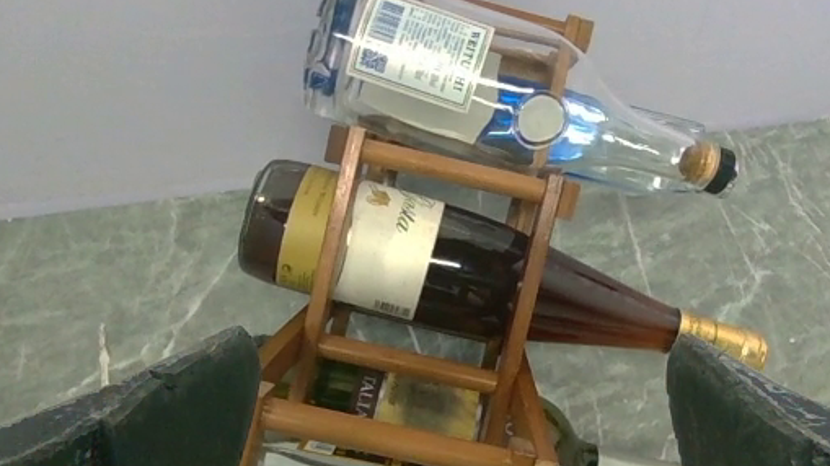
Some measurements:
### How far are you from the rack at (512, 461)? Measure from the fingertips. Answer in centimetres.
About 12.7 cm

